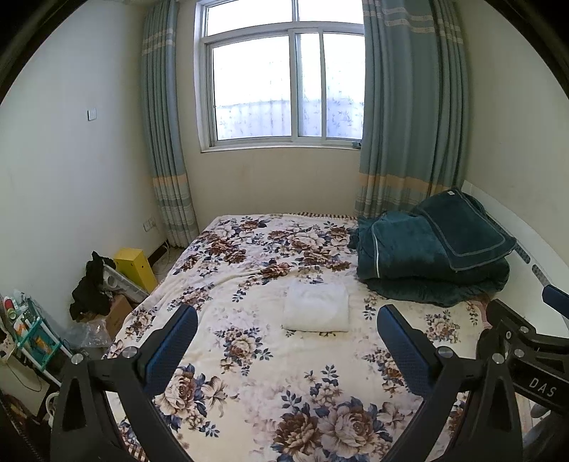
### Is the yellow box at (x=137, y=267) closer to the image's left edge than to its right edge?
Yes

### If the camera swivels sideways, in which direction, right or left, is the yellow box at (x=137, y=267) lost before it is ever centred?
Right

